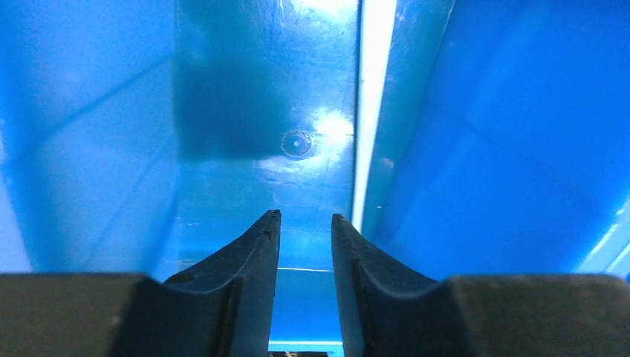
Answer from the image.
Pixel (359,189) has a depth from the camera of 19.4 centimetres.
Pixel (401,29) has a depth from the camera of 15.2 centimetres.
Pixel (511,59) has a depth from the camera of 11.8 centimetres.
Pixel (229,181) has a depth from the camera of 18.4 centimetres.
Pixel (362,219) has a depth from the camera of 20.8 centimetres.
Pixel (472,27) has a depth from the camera of 13.7 centimetres.
Pixel (451,76) has a depth from the camera of 14.9 centimetres.
